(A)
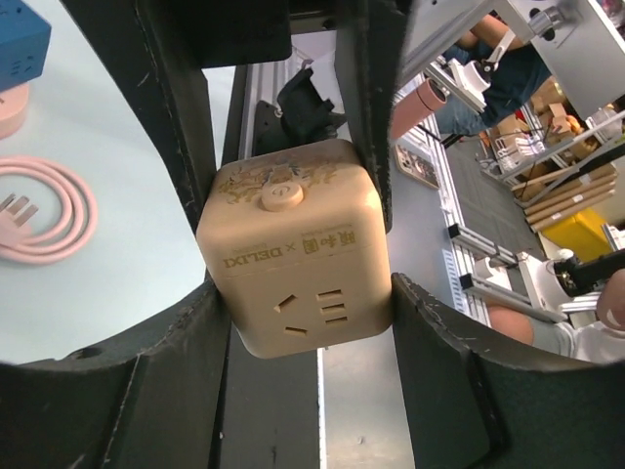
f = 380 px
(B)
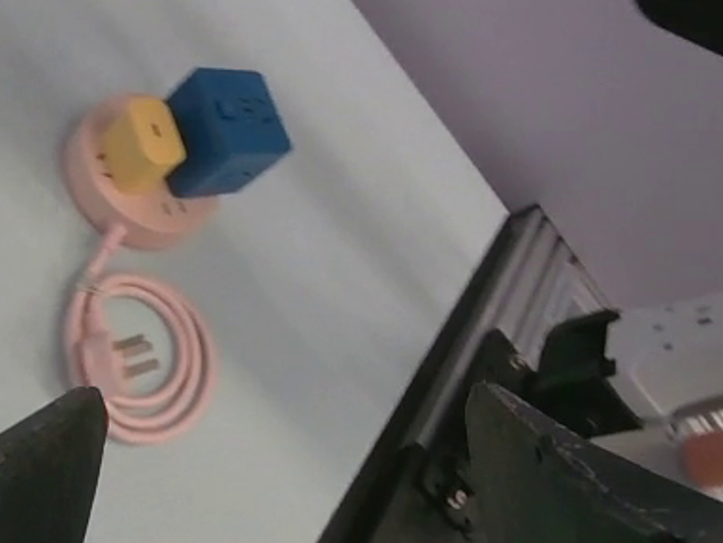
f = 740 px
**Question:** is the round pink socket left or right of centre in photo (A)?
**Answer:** Left

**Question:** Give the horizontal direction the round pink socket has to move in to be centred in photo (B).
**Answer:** Right

